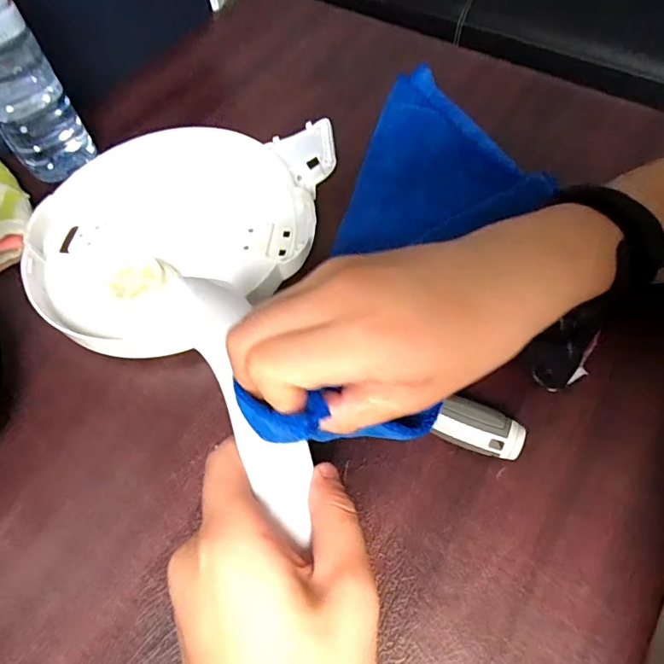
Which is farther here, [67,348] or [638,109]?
[638,109]

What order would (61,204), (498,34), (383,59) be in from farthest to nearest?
(498,34) → (383,59) → (61,204)

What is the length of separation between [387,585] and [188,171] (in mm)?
340

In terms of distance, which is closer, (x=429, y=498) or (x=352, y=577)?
(x=352, y=577)

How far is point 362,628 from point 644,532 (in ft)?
0.66

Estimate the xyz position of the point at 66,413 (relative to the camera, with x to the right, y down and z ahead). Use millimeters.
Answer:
(-178, 55, 329)

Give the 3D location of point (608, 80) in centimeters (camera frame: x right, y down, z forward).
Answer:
(60.4, -54.8, 107.2)

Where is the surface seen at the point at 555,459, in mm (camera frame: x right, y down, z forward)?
(135, 77, 296)

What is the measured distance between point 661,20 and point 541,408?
1438mm

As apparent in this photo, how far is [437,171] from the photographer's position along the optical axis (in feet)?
1.28

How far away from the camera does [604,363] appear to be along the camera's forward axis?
308 mm

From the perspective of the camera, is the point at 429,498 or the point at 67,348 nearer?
the point at 429,498

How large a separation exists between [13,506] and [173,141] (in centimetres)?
29.8

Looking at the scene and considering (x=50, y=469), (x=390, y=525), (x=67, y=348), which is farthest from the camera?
(x=67, y=348)

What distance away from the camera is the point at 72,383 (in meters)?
0.34

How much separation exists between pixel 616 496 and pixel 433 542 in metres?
0.11

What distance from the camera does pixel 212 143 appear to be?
41.0 centimetres

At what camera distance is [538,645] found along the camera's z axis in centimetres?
25.1

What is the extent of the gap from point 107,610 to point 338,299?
22.7 centimetres

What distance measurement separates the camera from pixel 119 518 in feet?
0.96

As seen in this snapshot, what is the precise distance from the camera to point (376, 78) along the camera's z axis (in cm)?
48.1

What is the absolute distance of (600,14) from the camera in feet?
3.98

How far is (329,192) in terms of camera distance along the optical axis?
410 millimetres
